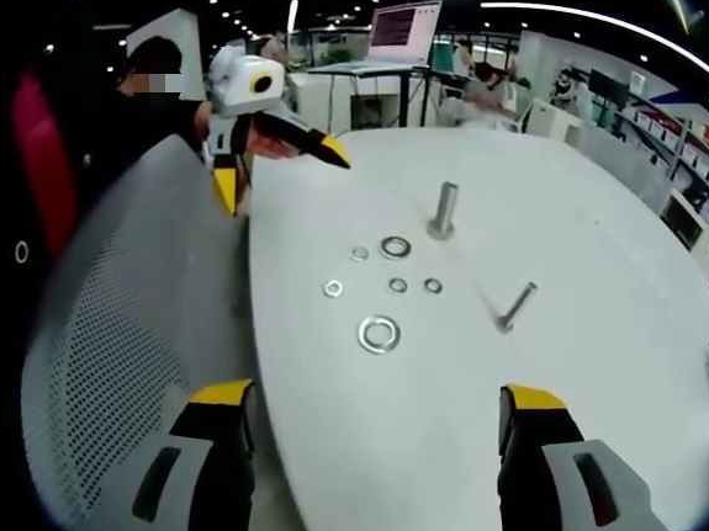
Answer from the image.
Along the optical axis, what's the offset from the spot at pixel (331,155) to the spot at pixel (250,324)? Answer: -6.5 cm
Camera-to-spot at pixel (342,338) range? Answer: 21.5 cm
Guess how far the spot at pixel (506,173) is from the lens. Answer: 44.8 cm
